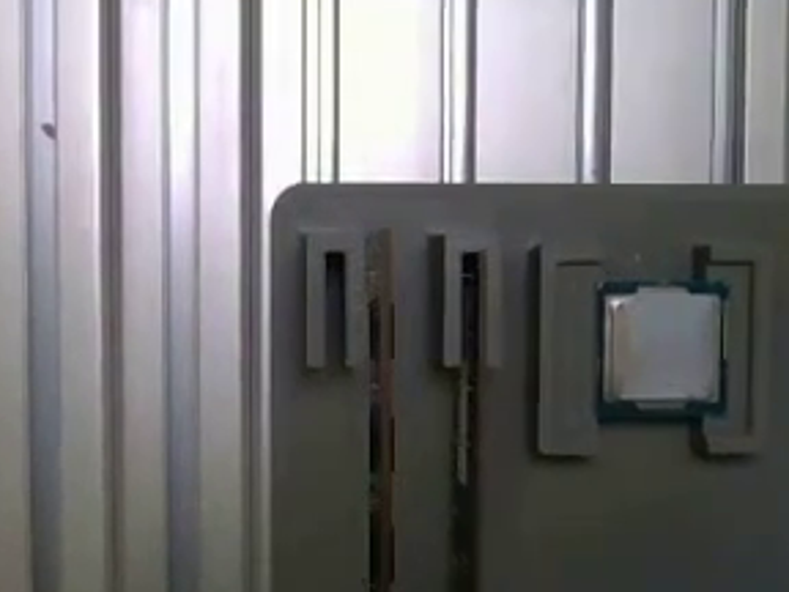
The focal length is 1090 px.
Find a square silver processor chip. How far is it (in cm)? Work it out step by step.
Location: (664, 327)
Endpoints: (662, 286), (662, 409)
Span in the image = 409 - 286 = 123 px
Actual span ≈ 3.4 cm
Depth = focal length · actual span / span in the image = 1090 · 3.4 / 123 = 30.1 cm
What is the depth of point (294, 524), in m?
0.310
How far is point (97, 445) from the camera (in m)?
0.312
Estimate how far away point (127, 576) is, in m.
0.314
